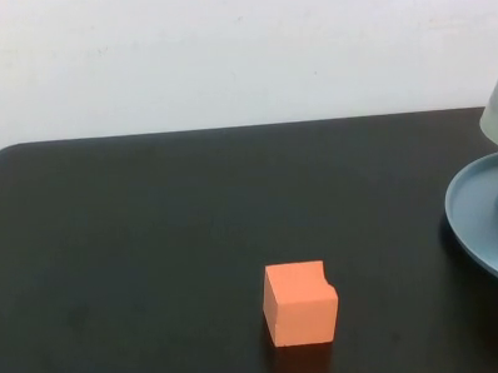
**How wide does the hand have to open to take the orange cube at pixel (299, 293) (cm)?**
4.7

